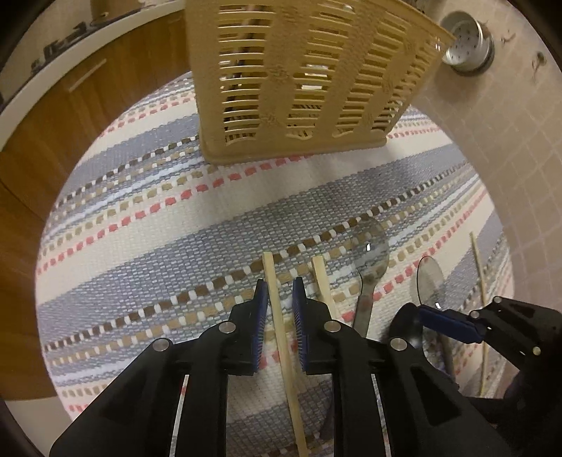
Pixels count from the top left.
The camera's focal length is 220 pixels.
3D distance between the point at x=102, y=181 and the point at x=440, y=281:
320 millimetres
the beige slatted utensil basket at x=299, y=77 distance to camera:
106 millimetres
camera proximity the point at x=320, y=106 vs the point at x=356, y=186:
the point at x=320, y=106
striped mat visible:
yep
